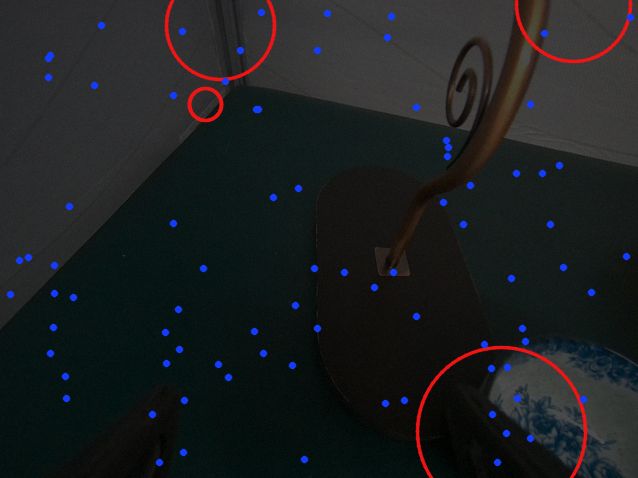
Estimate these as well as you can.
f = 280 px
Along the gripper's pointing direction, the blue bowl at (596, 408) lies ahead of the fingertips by 36 mm.
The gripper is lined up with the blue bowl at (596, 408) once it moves 153 mm to the right and 57 mm down.
